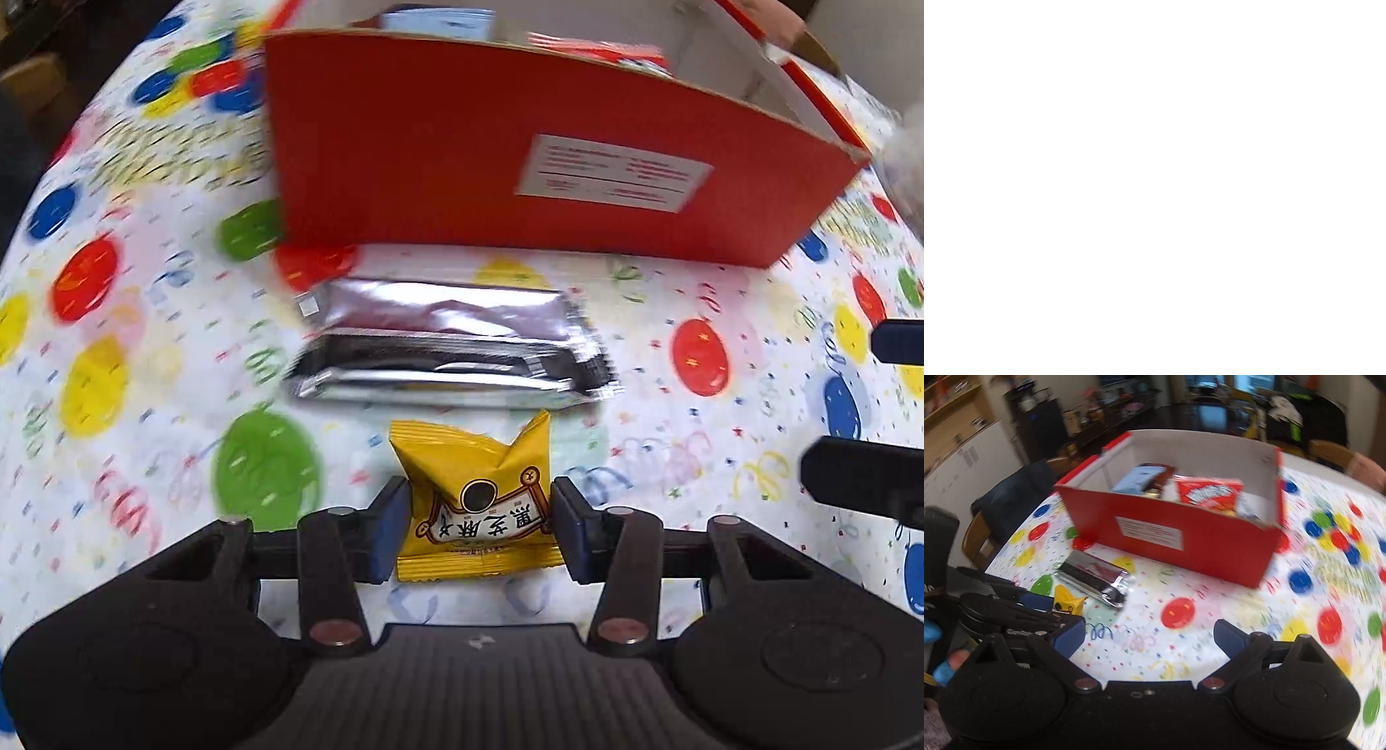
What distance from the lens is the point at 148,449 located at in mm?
165

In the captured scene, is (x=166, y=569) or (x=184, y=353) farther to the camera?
(x=184, y=353)

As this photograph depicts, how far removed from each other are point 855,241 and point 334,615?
17.45 inches

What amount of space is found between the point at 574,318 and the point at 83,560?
227 millimetres

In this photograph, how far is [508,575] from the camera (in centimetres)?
16.8

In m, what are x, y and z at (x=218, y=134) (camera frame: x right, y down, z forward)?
(-0.146, -0.142, 0.240)

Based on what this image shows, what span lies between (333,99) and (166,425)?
0.453ft

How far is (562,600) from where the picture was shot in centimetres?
16.6

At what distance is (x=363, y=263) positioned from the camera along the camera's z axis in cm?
21.2

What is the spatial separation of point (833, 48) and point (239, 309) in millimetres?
1433

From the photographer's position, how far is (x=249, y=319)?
19.5cm

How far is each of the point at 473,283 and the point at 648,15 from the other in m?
0.279

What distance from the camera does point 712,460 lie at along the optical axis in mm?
199

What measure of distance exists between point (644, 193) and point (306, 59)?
14.8 cm

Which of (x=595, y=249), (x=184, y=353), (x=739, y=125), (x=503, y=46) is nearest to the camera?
(x=503, y=46)

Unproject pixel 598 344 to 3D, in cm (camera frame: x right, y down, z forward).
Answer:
(5.6, -1.3, 19.7)

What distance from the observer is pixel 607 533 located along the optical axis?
107 millimetres

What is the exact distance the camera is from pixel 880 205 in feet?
1.135

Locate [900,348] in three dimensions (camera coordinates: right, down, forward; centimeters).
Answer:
(17.9, -1.1, 14.0)

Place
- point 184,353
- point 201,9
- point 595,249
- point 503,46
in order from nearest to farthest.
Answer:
point 503,46, point 184,353, point 595,249, point 201,9

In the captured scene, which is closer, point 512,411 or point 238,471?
point 238,471

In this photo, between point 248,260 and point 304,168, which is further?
point 248,260

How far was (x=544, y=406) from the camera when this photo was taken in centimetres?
19.4
